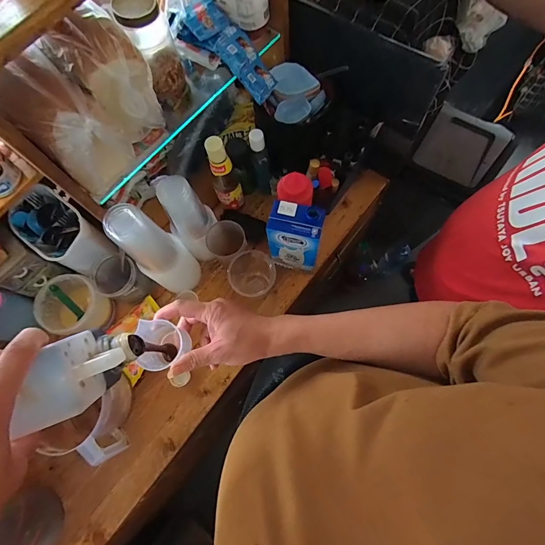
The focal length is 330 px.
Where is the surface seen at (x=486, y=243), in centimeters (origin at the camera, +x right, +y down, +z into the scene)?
(31.5, -4.2, 48.3)

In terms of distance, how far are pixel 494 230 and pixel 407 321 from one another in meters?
0.230

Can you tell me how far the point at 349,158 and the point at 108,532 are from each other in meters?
0.839

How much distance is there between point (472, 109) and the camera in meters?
1.670

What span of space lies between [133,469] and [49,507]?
144 mm

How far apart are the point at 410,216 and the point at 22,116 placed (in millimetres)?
1273

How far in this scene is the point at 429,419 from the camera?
24.2 cm

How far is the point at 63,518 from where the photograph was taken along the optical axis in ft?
1.985

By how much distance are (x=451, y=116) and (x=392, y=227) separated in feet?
1.629

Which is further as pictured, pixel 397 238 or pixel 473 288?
pixel 397 238

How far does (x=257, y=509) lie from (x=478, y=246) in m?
0.459

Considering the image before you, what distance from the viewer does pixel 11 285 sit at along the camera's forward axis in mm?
642

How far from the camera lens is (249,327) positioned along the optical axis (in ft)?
1.286

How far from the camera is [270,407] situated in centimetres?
39.2

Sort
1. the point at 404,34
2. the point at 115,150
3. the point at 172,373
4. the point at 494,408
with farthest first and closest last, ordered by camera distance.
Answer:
the point at 404,34 > the point at 115,150 > the point at 172,373 > the point at 494,408

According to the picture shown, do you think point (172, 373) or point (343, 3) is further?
point (343, 3)

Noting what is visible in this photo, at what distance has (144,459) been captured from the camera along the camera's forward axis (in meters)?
0.636

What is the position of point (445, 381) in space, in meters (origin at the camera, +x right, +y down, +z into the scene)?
(0.198, 0.125, 0.377)

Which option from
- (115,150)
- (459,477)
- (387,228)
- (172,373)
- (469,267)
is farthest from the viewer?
(387,228)

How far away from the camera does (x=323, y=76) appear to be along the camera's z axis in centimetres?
66.6

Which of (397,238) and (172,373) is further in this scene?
(397,238)

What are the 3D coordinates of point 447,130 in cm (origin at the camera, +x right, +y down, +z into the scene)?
(54.6, -44.3, 102.6)

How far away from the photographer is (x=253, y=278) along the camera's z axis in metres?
0.730
